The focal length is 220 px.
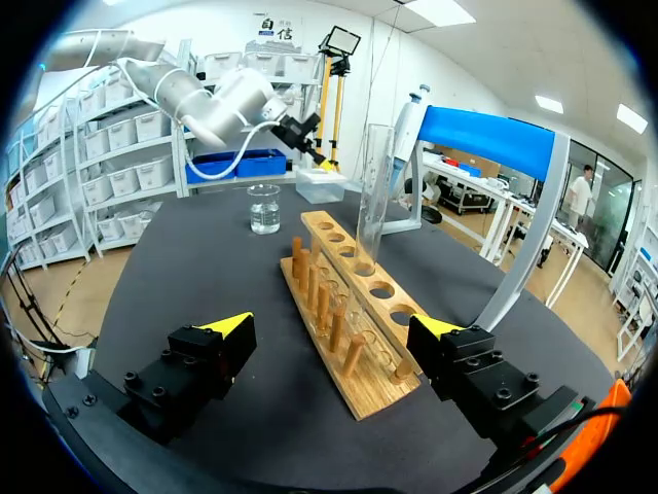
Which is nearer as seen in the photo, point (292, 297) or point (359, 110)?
point (292, 297)

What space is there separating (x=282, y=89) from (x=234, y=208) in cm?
170.5

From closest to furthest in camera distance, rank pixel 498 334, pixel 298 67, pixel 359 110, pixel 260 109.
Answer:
1. pixel 498 334
2. pixel 260 109
3. pixel 298 67
4. pixel 359 110

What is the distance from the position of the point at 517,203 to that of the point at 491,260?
0.571 meters

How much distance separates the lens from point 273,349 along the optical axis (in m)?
0.201

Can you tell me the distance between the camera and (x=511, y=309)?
25.3cm

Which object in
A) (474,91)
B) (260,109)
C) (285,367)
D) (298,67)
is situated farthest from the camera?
(474,91)

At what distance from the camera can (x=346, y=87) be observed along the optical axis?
80.83 inches

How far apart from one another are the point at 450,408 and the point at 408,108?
16.08 inches

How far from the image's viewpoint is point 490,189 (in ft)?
4.432

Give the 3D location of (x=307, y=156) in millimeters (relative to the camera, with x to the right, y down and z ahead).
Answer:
(-273, -889, 2200)

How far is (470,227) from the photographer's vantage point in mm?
2538

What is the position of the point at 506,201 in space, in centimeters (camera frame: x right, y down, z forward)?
(133.4, -29.9, 126.2)

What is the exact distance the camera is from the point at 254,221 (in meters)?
0.395

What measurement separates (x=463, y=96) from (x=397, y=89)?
1.663m

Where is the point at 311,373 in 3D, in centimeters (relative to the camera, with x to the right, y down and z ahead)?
(-2.2, 12.9, 18.2)

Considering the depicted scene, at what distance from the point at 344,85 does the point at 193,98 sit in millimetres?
2331

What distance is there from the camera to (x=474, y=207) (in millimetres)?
2935

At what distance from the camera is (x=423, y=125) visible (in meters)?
0.304

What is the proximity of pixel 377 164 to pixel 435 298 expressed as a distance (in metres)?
0.228

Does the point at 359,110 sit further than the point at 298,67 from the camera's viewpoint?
Yes

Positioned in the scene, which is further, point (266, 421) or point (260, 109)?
point (260, 109)

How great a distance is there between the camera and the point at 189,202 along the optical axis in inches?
21.09
